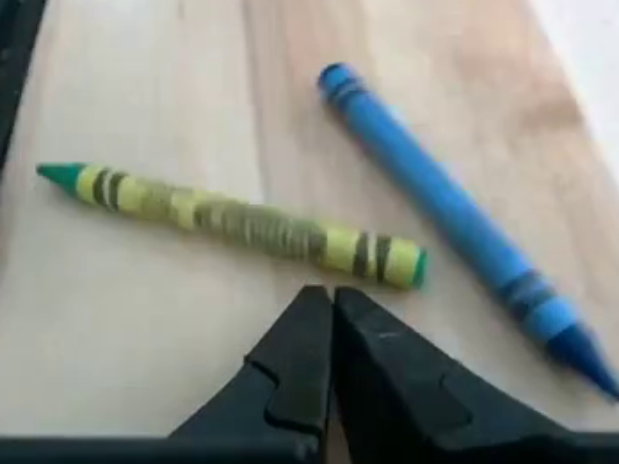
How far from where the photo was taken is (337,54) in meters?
0.154

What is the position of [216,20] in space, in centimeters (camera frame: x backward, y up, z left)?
(-16.7, 6.2, 2.7)

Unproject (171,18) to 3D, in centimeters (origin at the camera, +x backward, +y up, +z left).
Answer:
(-16.9, 6.4, 4.1)

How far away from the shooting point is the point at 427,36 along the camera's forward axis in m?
0.153

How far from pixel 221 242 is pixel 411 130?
0.170 ft

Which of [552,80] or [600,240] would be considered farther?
[552,80]

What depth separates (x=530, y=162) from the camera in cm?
12.9

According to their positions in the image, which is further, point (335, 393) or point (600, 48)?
point (600, 48)

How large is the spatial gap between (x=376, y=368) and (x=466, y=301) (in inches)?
1.62

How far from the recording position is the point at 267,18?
165 millimetres

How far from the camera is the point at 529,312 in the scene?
0.344 ft

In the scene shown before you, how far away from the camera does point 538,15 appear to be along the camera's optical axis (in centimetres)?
15.3

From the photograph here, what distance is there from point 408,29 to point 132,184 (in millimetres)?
84

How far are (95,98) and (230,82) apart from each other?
3.8 cm

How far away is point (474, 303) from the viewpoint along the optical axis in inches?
4.45

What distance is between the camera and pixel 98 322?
0.119 metres

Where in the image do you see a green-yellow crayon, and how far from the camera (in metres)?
[239,224], 0.122 metres

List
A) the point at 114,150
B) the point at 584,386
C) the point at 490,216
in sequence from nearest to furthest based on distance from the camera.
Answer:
the point at 584,386, the point at 490,216, the point at 114,150
